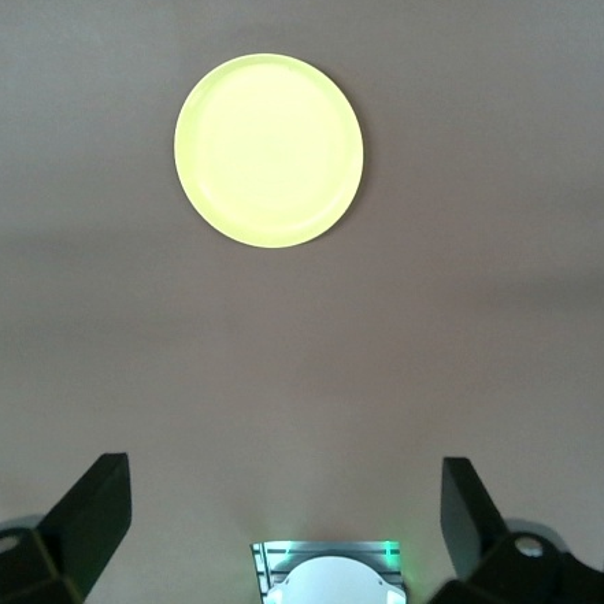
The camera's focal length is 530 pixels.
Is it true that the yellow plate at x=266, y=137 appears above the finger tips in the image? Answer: Yes.
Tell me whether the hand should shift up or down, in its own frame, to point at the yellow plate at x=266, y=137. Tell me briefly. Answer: Move the gripper up.
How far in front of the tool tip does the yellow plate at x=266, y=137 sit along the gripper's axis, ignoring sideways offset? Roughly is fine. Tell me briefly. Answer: 15 in or so.
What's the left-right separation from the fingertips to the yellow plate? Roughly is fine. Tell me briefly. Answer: I'd say 2 in left.
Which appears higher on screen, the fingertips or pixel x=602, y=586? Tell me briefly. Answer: The fingertips are higher in the image.
